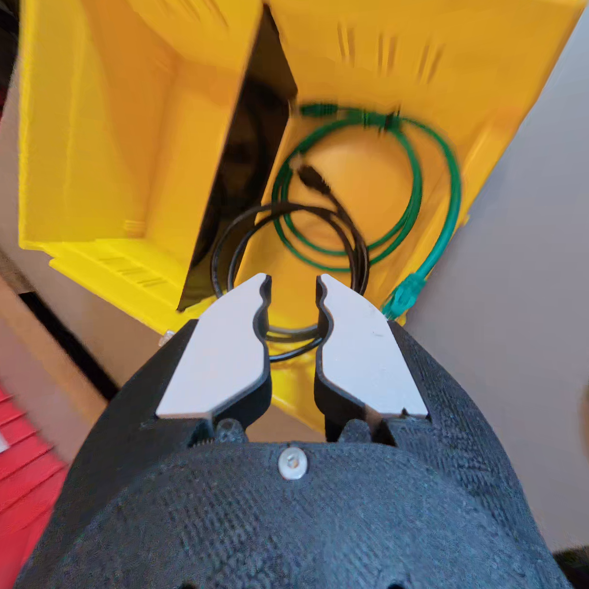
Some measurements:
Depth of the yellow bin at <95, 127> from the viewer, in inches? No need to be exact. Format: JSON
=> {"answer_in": 8}
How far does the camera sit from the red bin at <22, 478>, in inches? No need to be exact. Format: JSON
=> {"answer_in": 13}
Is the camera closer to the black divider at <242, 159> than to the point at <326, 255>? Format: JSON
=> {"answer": true}
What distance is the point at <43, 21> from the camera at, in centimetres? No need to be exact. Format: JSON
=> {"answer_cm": 16}
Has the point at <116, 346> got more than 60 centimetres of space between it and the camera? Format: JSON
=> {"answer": false}
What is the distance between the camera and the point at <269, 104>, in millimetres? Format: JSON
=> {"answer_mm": 178}
